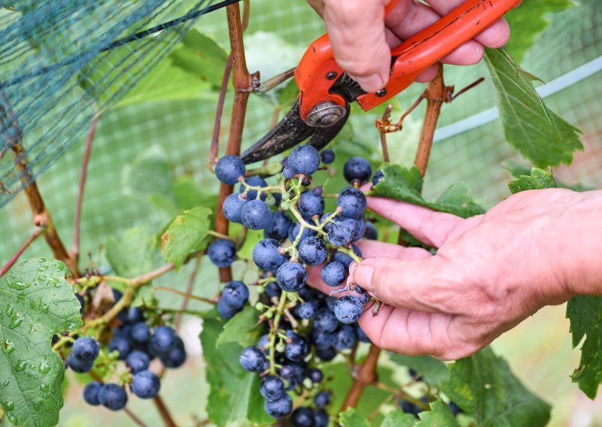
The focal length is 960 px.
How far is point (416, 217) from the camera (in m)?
0.509
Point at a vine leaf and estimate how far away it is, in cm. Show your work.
Location: (529, 115)
Opposite edges: (487, 49), (567, 163)
Size in pixels = sqrt((567 - 487)**2 + (163 - 49)**2) = 139 px
Real size ~ 7.5 cm
Depth = focal length * real size / size in pixels = 960 * 7.5 / 139 = 51.8 cm
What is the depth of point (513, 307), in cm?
43.9
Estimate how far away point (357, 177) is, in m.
0.521
